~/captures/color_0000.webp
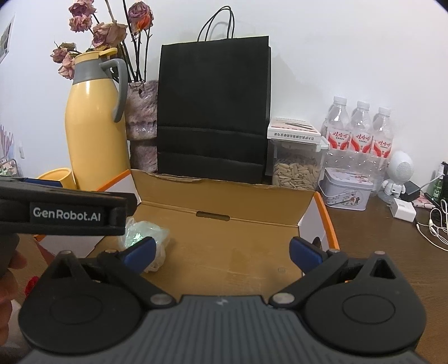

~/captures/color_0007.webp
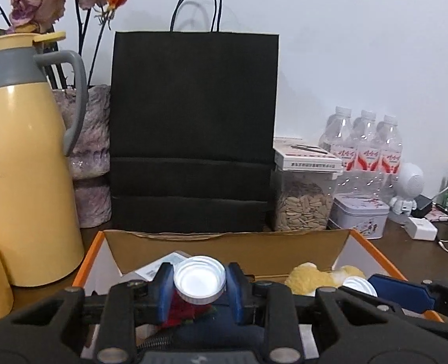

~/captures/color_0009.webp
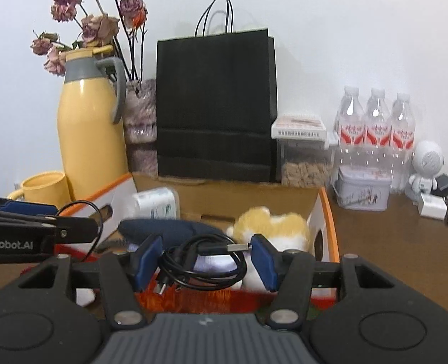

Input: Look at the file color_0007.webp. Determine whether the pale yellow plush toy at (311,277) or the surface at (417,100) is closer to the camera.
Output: The pale yellow plush toy at (311,277)
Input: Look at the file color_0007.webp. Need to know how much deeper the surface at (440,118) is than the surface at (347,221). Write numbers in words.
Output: Ten centimetres
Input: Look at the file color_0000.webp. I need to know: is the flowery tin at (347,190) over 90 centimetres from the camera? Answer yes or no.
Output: No
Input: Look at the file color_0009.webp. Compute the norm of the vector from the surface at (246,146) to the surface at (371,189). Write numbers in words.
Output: Twenty-six centimetres
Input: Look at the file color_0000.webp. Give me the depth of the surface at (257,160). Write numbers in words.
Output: Forty-three centimetres
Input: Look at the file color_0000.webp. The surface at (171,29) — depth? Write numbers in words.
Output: Forty-five centimetres
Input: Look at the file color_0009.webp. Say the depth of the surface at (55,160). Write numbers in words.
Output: Eighty-seven centimetres
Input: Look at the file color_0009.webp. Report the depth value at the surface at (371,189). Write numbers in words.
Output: Forty-five centimetres
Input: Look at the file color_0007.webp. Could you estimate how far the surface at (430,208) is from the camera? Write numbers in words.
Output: Sixty centimetres
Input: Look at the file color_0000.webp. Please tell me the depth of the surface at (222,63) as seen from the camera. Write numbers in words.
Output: Thirty-seven centimetres
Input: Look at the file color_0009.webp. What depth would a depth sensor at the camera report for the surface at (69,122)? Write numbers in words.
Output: Forty-three centimetres
